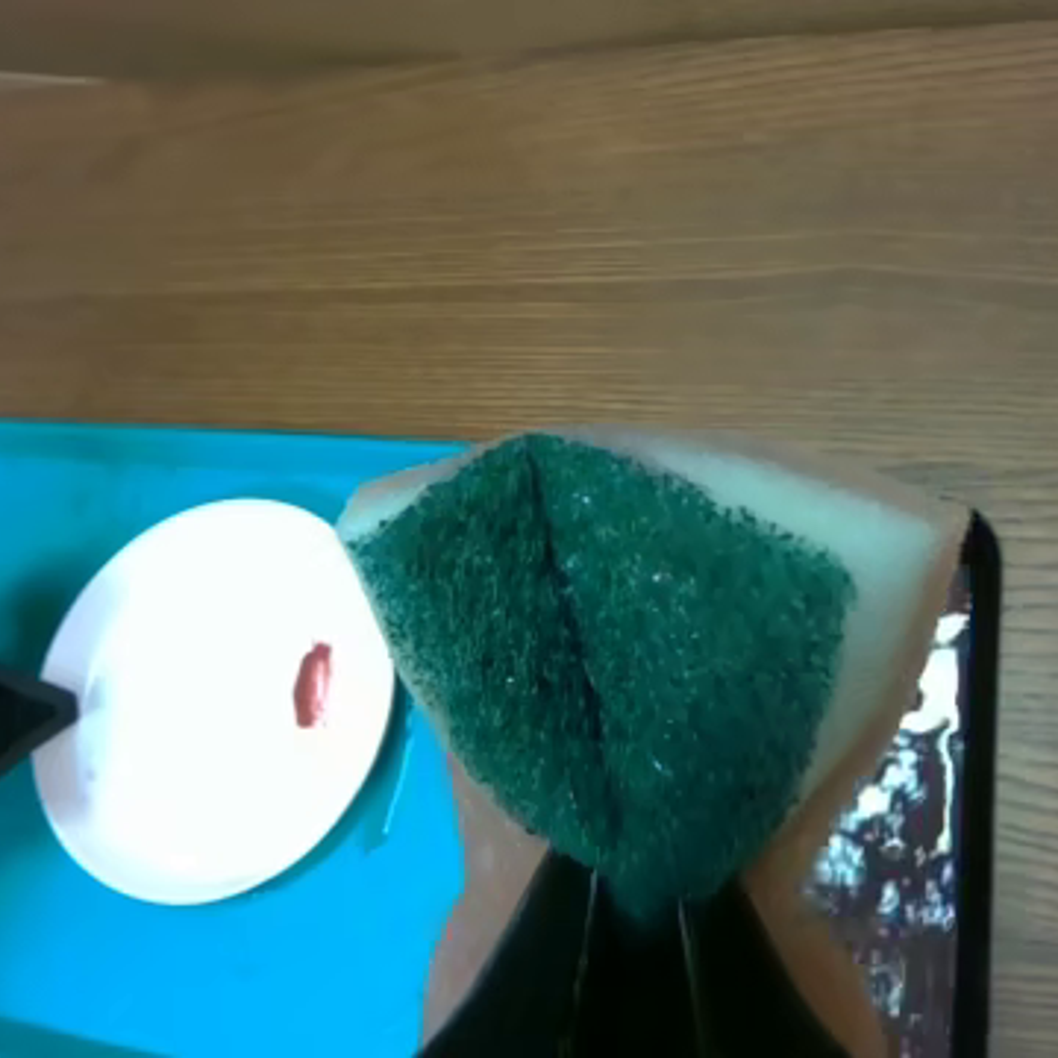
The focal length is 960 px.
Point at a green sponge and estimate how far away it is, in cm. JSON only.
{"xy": [612, 618], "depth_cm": 7.9}
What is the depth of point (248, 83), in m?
0.604
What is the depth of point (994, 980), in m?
0.355
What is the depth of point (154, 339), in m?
0.547
